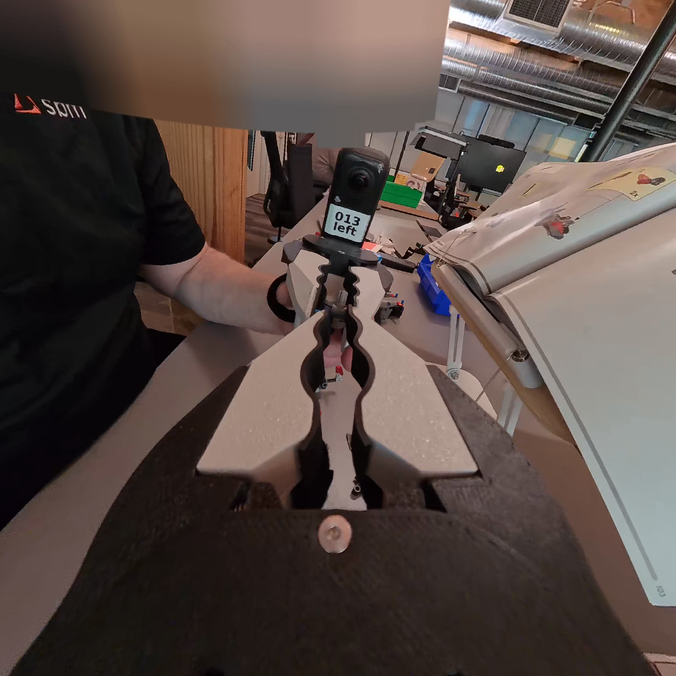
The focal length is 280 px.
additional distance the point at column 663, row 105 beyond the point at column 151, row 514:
4.595 m
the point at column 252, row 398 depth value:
0.081 m
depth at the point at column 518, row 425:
0.415 m
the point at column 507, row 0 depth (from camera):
3.215 m
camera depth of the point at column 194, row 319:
0.910 m
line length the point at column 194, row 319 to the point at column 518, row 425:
0.896 m
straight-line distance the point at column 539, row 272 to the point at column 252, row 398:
0.266 m
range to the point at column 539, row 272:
0.243 m
